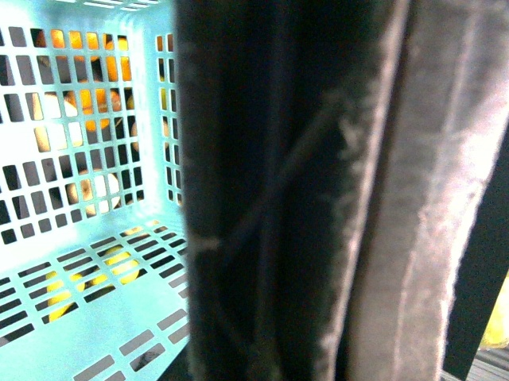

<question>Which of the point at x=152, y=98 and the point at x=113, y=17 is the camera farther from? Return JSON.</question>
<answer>{"answer": "point at x=152, y=98"}</answer>
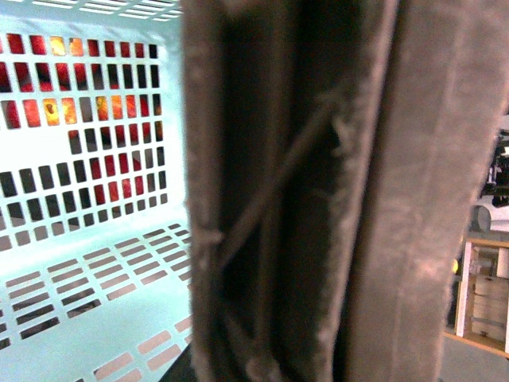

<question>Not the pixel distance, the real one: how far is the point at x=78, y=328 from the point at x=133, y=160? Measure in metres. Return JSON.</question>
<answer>{"answer_m": 0.154}</answer>
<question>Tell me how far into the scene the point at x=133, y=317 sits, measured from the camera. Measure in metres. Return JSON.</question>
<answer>{"answer_m": 0.240}</answer>
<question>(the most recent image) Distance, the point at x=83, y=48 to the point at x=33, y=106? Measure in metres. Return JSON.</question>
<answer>{"answer_m": 0.059}</answer>
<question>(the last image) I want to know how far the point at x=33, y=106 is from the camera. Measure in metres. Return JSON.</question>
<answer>{"answer_m": 0.241}</answer>
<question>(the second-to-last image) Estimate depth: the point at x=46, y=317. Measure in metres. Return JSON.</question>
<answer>{"answer_m": 0.234}</answer>
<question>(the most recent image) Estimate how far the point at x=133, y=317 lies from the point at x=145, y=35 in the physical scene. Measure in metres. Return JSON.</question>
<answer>{"answer_m": 0.233}</answer>
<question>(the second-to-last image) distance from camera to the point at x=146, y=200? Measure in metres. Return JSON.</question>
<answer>{"answer_m": 0.344}</answer>
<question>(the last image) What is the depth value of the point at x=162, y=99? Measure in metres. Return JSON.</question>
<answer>{"answer_m": 0.308}</answer>
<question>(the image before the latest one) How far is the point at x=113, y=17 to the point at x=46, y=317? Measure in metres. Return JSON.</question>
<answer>{"answer_m": 0.242}</answer>
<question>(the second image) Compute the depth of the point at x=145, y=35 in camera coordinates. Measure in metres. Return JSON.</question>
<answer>{"answer_m": 0.272}</answer>
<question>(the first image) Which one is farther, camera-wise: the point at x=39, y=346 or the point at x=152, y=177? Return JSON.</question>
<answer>{"answer": "point at x=152, y=177"}</answer>
